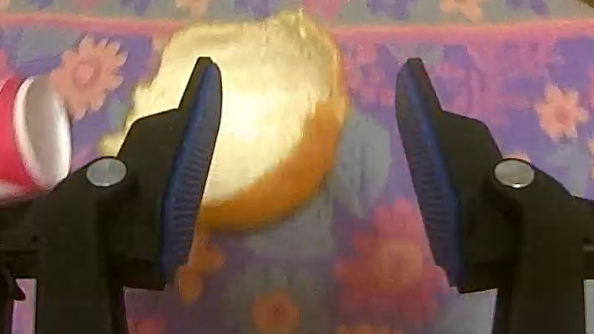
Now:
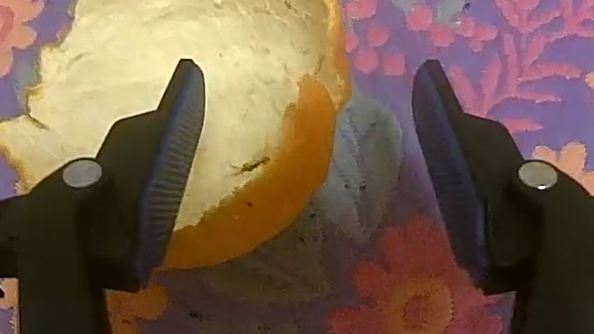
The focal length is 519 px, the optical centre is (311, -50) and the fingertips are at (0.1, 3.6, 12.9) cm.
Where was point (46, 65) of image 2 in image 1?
[138, 101]
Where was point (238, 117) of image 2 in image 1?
[272, 134]
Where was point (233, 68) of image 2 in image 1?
[271, 101]
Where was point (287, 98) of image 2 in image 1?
[305, 116]
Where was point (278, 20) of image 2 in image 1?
[303, 66]
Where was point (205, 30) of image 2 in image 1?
[252, 76]
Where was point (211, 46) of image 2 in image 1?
[256, 87]
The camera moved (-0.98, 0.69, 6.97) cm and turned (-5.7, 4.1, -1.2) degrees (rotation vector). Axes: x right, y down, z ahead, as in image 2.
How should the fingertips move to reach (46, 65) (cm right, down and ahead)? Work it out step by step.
Same point in image 1: (138, 101)
Lens distortion: too large to triangulate
Estimated depth ≈ 14.0 cm
Right of the camera ≈ -8.0 cm
Down from the camera ≈ 3.5 cm
From the fingertips = (right, down, depth) - fingertips = (-8.0, 3.5, 14.0) - (0.1, 3.6, 12.9) = (-8.1, -0.1, 1.1) cm
Is that point where the fingertips would close? no
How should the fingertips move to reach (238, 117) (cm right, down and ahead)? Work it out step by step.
Same point in image 1: (272, 134)
Lens distortion: too large to triangulate
Estimated depth ≈ 14.7 cm
Right of the camera ≈ -2.2 cm
Down from the camera ≈ 4.9 cm
From the fingertips = (right, down, depth) - fingertips = (-2.2, 4.9, 14.7) - (0.1, 3.6, 12.9) = (-2.3, 1.3, 1.8) cm
Is that point where the fingertips would close? maybe
